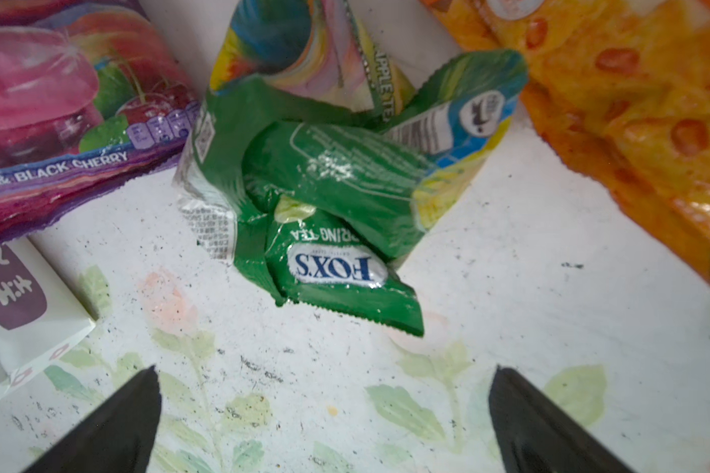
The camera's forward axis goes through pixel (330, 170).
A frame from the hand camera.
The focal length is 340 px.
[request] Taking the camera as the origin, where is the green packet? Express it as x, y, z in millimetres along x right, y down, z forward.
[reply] (1, -8, 91)
